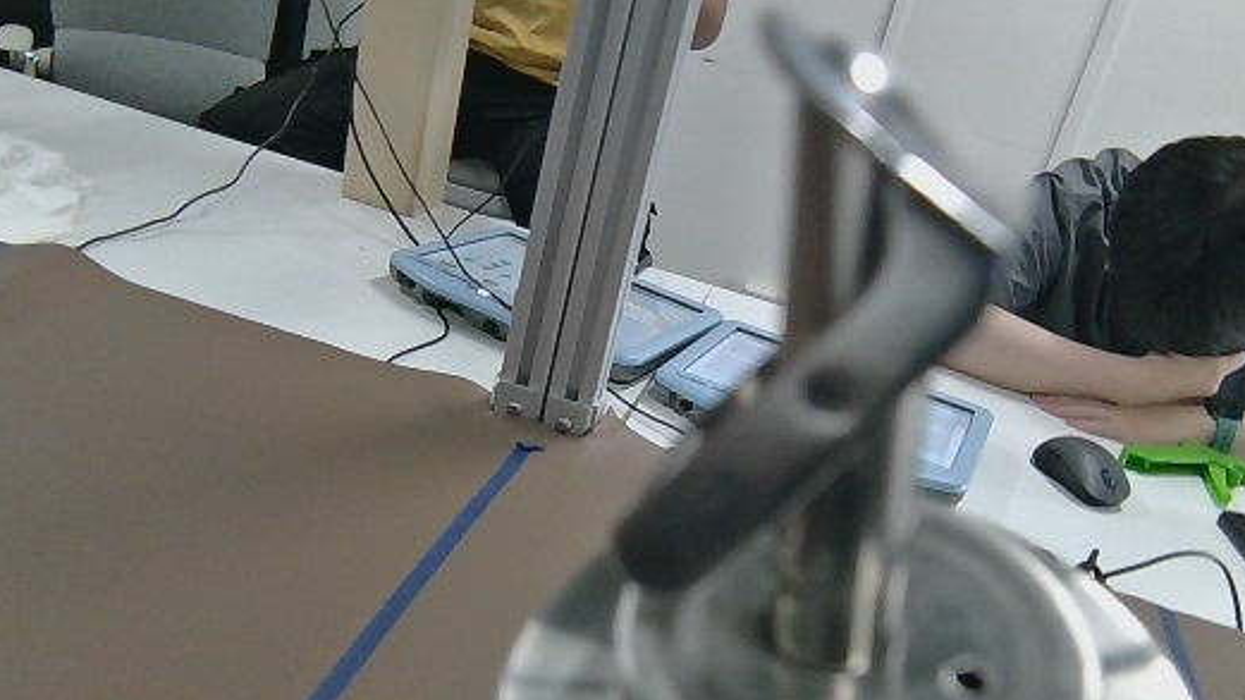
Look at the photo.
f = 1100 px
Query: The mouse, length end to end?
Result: Somewhere around 9.1 centimetres.
